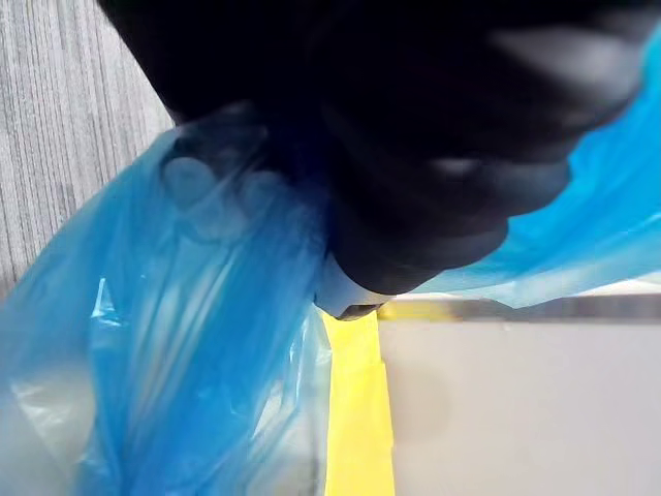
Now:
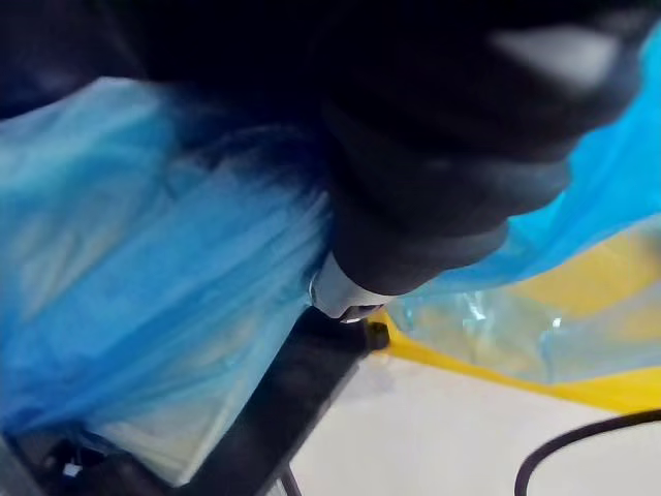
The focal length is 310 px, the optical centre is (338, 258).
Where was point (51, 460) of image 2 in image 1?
out of view
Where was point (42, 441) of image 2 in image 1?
out of view
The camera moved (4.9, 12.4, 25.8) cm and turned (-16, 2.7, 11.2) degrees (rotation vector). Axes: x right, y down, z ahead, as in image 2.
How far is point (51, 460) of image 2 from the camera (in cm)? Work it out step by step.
In image 1: out of view, so can't triangulate
Depth ≈ 16.1 cm
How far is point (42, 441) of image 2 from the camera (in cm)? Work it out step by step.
In image 1: out of view, so can't triangulate
Depth ≈ 15.8 cm
